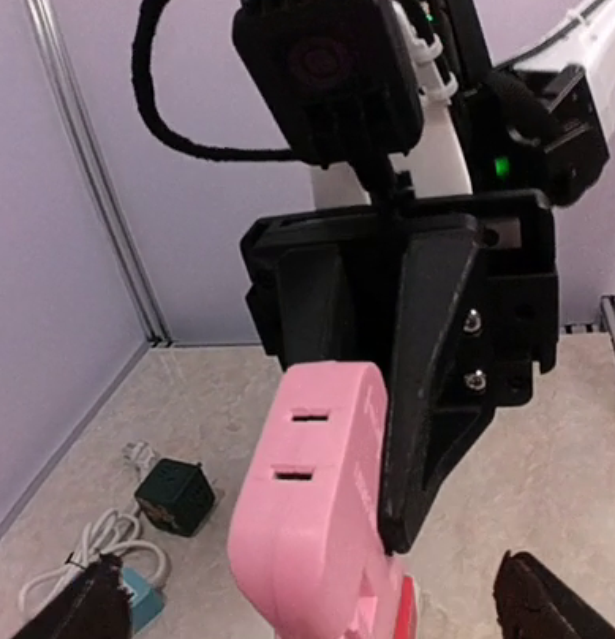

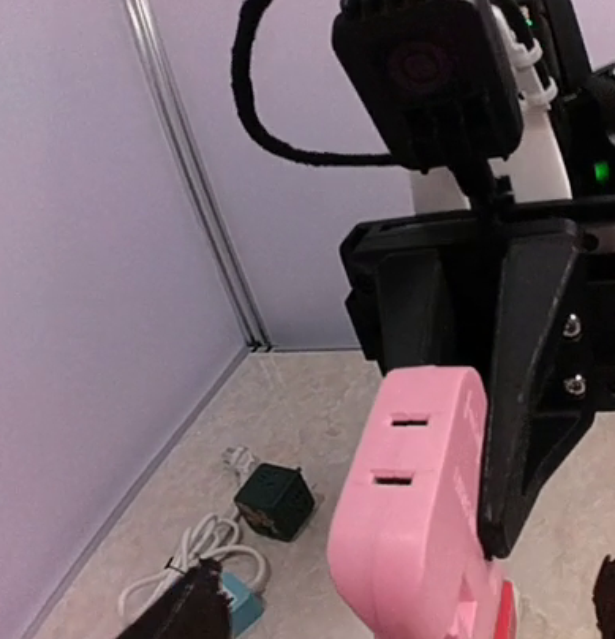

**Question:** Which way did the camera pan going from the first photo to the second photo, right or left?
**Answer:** left

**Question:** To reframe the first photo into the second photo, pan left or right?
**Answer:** left

